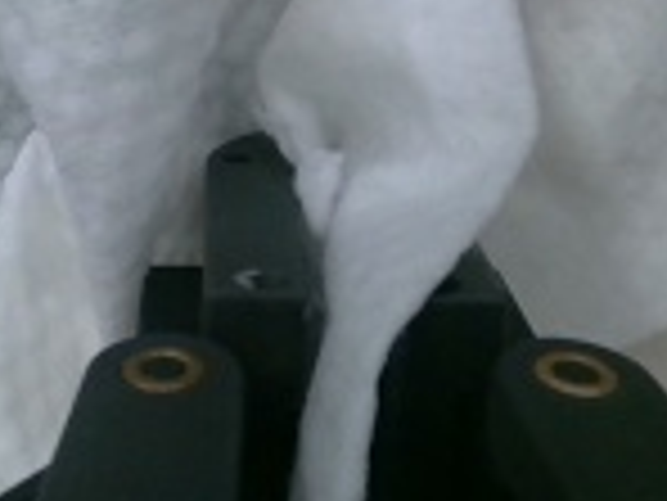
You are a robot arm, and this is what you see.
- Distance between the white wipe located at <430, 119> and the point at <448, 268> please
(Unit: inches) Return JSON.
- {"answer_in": 0.5}
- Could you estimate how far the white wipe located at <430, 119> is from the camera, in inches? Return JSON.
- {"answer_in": 3.4}
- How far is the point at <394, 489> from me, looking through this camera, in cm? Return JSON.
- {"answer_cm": 8.3}
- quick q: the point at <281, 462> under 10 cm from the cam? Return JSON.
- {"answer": true}
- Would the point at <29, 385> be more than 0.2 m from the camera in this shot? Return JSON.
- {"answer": false}
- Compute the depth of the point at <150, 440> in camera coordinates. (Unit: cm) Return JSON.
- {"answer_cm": 6.5}
